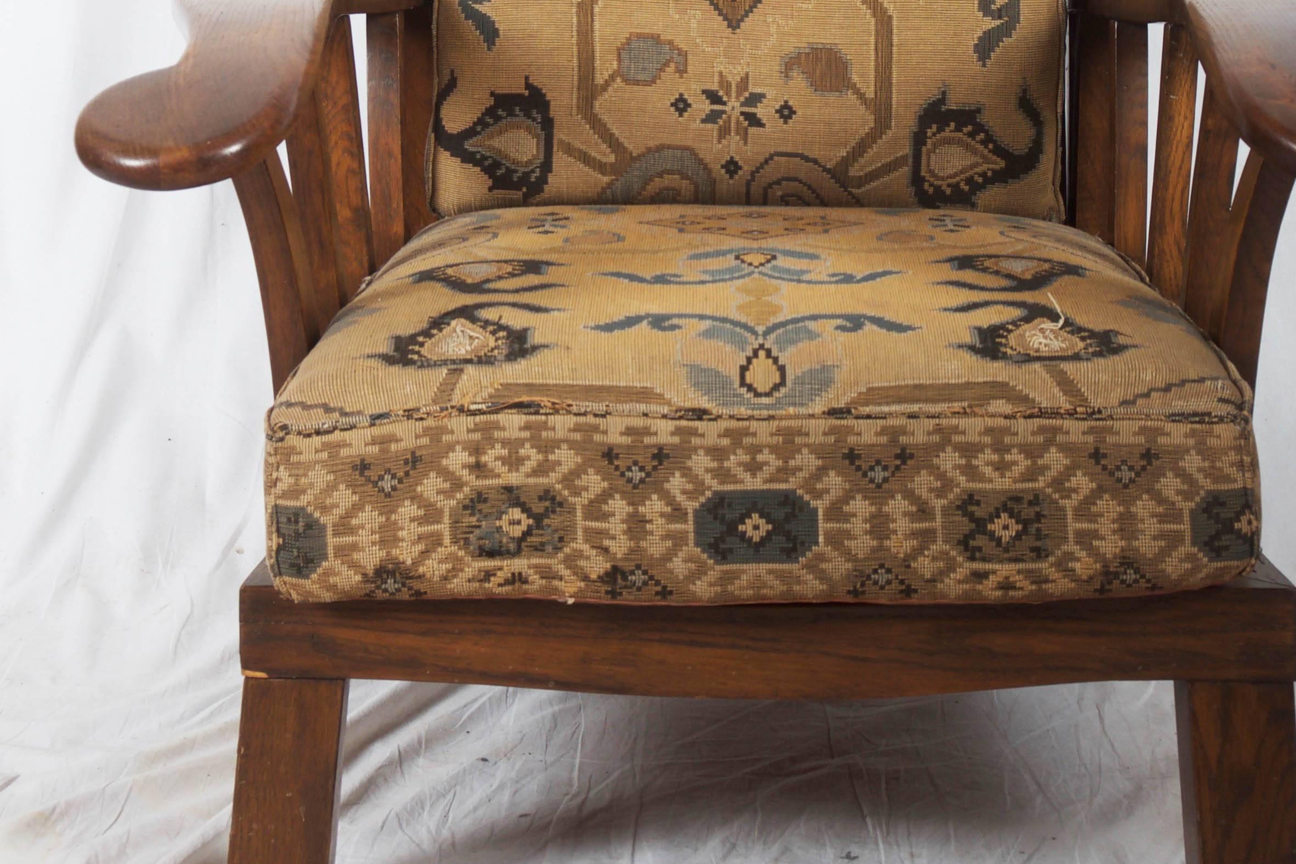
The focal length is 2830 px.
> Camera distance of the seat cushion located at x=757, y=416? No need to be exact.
About 1.9 m.
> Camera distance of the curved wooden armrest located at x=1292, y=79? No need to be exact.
About 1.9 m.
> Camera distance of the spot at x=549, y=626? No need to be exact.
About 2.0 m.
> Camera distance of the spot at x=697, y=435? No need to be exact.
About 1.9 m.
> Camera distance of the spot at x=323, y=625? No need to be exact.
About 2.0 m.
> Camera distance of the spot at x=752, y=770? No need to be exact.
About 2.3 m.
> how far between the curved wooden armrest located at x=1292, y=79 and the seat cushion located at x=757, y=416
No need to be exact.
About 0.4 m.
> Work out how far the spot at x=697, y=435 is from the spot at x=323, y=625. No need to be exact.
About 0.3 m.
